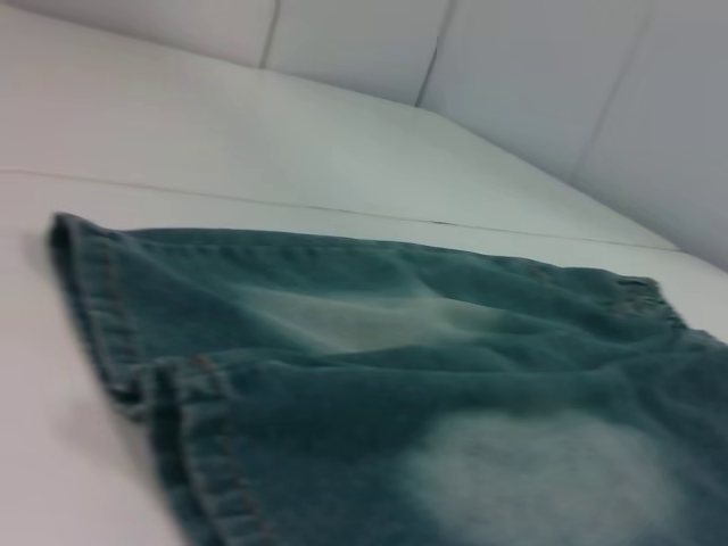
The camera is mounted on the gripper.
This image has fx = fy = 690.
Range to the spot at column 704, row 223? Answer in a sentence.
It's roughly 100.0cm from the lens.

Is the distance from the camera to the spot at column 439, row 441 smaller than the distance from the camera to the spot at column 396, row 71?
Yes

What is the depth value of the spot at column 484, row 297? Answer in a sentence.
The depth is 51.0cm.

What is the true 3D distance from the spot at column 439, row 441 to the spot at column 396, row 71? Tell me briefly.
Approximately 112.6cm.

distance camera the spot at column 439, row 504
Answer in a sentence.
I'd say 27.7cm.

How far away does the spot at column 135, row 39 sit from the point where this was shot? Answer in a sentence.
I'd estimate 104.6cm.

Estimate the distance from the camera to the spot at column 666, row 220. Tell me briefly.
Roughly 104.5cm.

